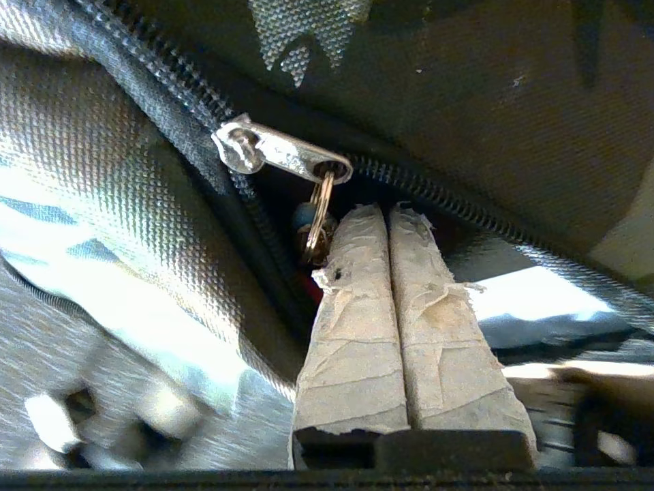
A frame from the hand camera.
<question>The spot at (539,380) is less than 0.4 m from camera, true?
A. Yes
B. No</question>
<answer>B</answer>
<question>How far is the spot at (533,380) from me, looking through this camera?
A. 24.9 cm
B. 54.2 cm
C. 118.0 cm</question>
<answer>B</answer>
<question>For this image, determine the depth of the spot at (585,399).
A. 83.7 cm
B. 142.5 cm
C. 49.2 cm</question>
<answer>C</answer>
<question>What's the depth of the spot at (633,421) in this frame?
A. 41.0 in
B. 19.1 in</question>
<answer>B</answer>
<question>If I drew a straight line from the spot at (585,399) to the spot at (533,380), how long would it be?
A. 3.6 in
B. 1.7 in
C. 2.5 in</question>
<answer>C</answer>
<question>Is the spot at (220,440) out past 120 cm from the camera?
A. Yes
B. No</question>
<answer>B</answer>
